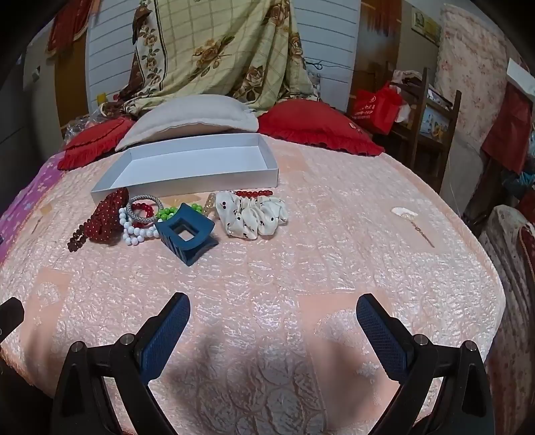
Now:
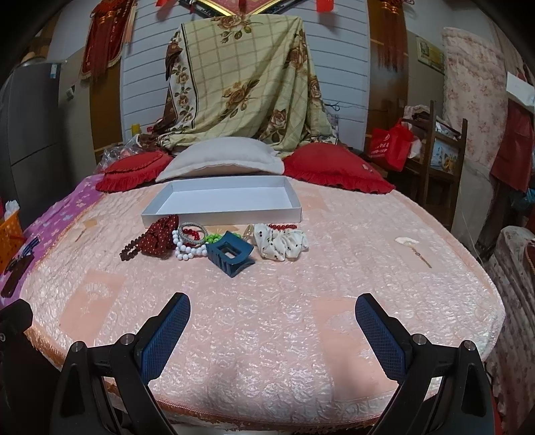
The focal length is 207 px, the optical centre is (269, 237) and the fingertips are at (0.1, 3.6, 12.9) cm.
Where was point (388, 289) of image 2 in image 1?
[389, 276]
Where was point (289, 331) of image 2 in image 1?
[265, 343]
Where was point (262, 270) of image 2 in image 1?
[227, 253]
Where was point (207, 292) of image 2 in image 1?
[158, 289]
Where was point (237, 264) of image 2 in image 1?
[193, 249]
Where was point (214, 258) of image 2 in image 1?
[166, 241]
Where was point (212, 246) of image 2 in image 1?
[163, 226]
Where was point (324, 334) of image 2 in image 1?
[312, 345]
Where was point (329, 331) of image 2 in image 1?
[319, 340]
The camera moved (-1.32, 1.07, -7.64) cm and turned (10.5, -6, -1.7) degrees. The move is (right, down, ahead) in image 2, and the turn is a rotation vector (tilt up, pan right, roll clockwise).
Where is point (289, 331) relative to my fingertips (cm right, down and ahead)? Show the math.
In image 1: (265, 343)
Lens distortion: small
Without the rotation = (265, 343) rotated by (-10.5, 6, 1.7) degrees = (283, 397)
Shift in y = 397 - 331 = 66 px
Pixels from centre = 397 - 237 = 160 px
Depth = (focal length * move down - pixels from centre * move ahead) / shift = (207 * 1.07 - 160 * (-7.64)) / 66 = (221.49 - (-1222.4)) / 66 = 1443.89 / 66 = 21.9 cm
Right of the camera: about 2.3 cm
Down from the camera: about 10.6 cm
From the fingertips = (right, down, depth) - fingertips = (2.3, 10.6, 21.9) - (0.1, 3.6, 12.9) = (2.2, 7.0, 9.0) cm
Would closing now pinch that exact spot? no
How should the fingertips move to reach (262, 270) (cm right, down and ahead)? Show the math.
In image 1: (227, 253)
Lens distortion: small
Without the rotation = (227, 253) rotated by (-10.5, 6, 1.7) degrees = (247, 291)
Shift in y = 291 - 270 = 21 px
Pixels from centre = 291 - 237 = 54 px
Depth = (focal length * move down - pixels from centre * move ahead) / shift = (207 * 1.07 - 54 * (-7.64)) / 21 = (221.49 - (-412.56)) / 21 = 634.05 / 21 = 30.2 cm
Right of the camera = (x - centre x) * depth / focal length = (262 - 269) * 30.2 / 207 = -1.0 cm
Down from the camera = (y - centre y) * depth / focal length = (270 - 237) * 30.2 / 207 = 4.8 cm
From the fingertips = (right, down, depth) - fingertips = (-1.0, 4.8, 30.2) - (0.1, 3.6, 12.9) = (-1.1, 1.2, 17.3) cm
Would closing now pinch that exact spot? no
